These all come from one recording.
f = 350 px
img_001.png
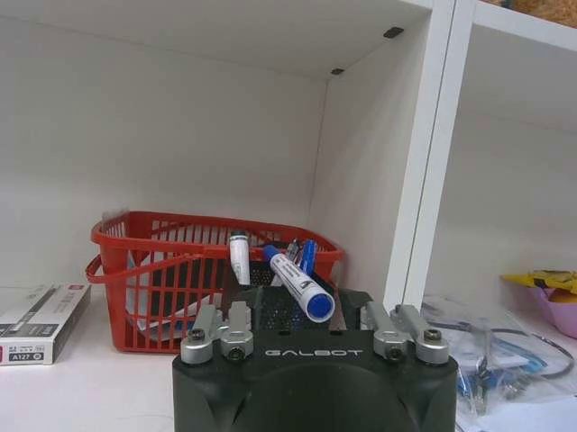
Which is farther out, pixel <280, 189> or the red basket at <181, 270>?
Pixel <280, 189>.
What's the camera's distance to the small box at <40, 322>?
Approximately 0.322 meters.
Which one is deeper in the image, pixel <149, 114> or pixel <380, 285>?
Pixel <149, 114>.
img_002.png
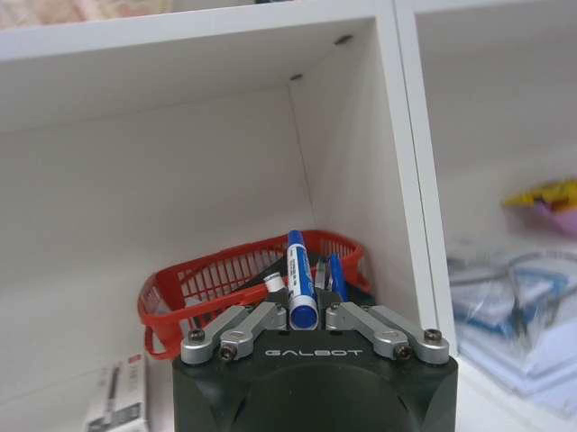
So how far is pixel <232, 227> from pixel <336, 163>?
Approximately 0.181 meters.
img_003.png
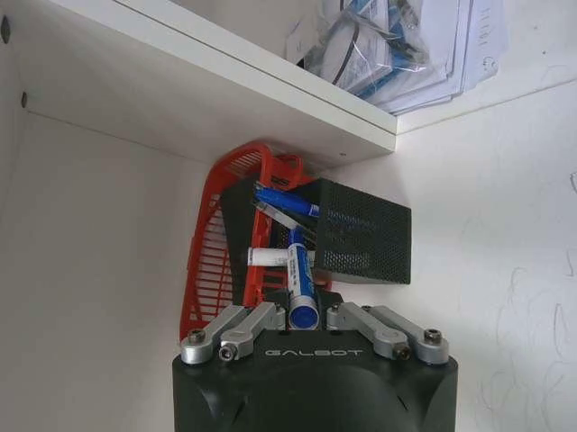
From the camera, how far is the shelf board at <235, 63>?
Approximately 0.267 meters.
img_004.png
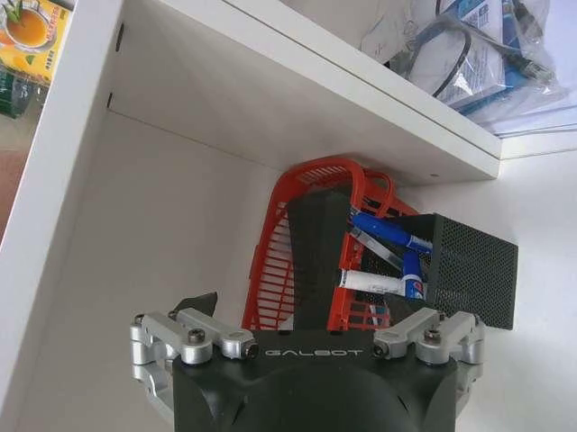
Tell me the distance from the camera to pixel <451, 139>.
Approximately 0.294 meters.
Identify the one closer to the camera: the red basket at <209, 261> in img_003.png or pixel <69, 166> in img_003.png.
Pixel <69, 166> in img_003.png.
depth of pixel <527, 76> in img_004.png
Approximately 0.300 meters.
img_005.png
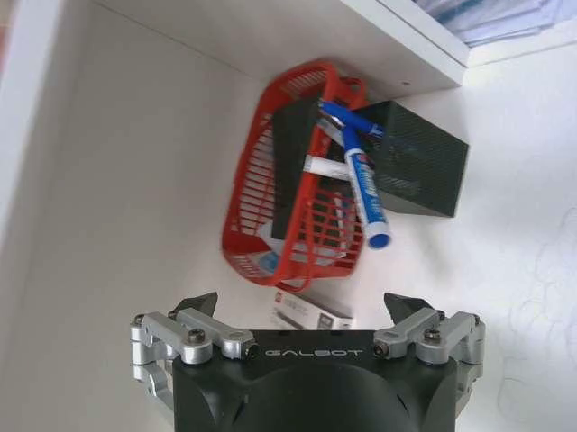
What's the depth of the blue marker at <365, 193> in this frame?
Approximately 0.255 meters.
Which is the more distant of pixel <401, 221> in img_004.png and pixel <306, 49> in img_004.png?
Pixel <401, 221> in img_004.png.
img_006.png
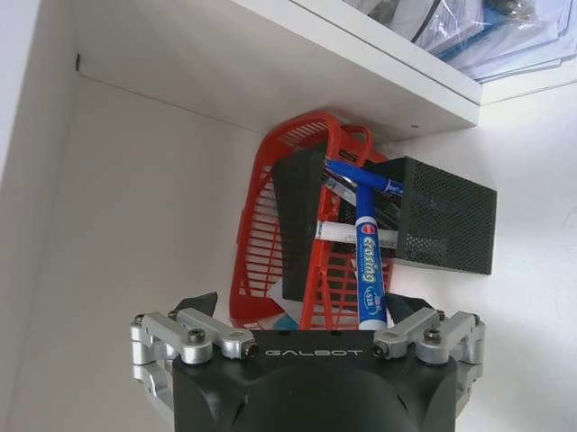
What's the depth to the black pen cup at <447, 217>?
Approximately 0.258 meters.
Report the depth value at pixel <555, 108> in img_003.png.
Approximately 0.242 meters.
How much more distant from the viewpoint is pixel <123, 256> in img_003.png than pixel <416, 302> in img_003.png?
Approximately 0.130 meters.
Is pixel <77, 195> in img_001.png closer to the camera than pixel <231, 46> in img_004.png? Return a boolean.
False
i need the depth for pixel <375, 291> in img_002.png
Approximately 0.407 meters.
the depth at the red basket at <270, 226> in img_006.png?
Approximately 0.473 meters.
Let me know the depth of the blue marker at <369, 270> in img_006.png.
Approximately 0.239 meters.
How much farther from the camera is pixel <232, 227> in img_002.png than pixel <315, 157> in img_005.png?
0.192 meters.
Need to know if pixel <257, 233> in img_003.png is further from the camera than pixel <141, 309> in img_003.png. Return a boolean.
False
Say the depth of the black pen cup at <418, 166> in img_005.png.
Approximately 0.294 meters.
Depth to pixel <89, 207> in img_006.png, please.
Approximately 0.380 meters.
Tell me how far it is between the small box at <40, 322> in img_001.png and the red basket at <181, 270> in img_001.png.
Approximately 0.143 meters.
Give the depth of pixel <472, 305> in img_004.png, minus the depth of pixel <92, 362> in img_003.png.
-0.149 meters.
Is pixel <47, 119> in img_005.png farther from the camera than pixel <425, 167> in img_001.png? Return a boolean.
False
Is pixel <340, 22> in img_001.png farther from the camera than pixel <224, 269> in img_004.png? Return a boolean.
False
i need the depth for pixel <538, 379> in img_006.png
Approximately 0.243 meters.
